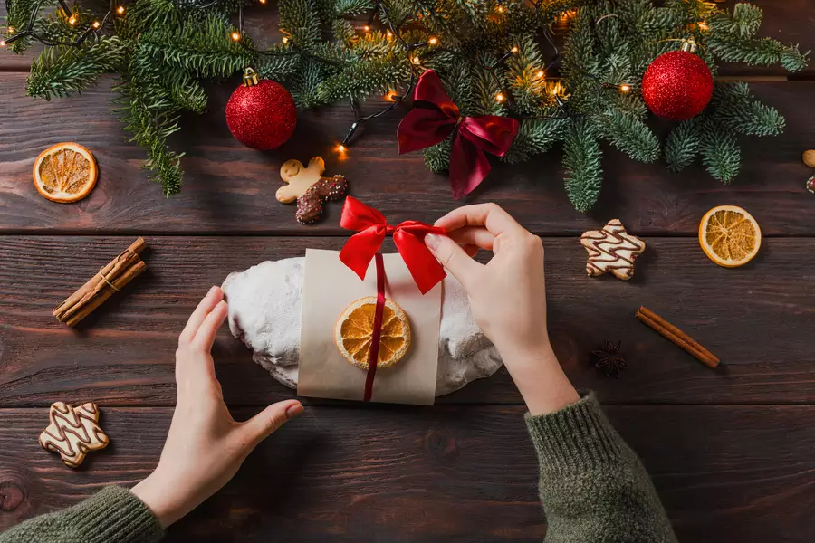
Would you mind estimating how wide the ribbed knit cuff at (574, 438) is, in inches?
About 2.5 inches

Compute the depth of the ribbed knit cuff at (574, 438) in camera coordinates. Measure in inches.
About 20.6 inches

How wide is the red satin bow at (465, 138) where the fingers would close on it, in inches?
About 3.0 inches

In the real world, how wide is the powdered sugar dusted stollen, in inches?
About 4.0 inches

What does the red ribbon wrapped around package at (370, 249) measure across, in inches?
About 2.8 inches

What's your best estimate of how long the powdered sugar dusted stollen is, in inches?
About 8.5 inches

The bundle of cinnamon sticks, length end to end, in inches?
About 3.7 inches

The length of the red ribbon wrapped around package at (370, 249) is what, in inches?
About 5.7 inches

